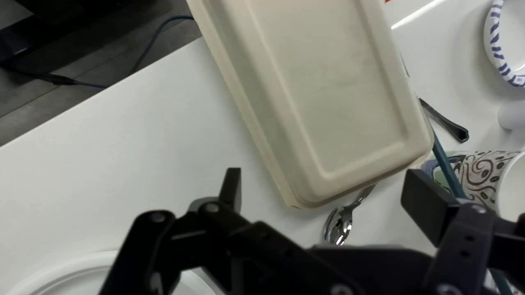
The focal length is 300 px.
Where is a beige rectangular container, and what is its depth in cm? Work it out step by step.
Location: (328, 94)
Opposite edges: (239, 109), (393, 42)
Apparent span = sqrt((393 - 239)^2 + (109 - 42)^2) = 168 px
Physical span: about 13.5 cm
Distance from the camera = focal length * physical span / apparent span = 300 * 13.5 / 168 = 24.1 cm
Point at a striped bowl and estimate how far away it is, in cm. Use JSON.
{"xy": [498, 44], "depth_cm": 35.2}
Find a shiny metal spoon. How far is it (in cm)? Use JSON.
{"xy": [340, 223], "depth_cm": 34.3}
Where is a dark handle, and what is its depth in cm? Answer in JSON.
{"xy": [445, 121], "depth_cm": 38.3}
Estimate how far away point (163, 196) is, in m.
0.30
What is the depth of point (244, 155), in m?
0.32
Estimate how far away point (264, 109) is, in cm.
24.7
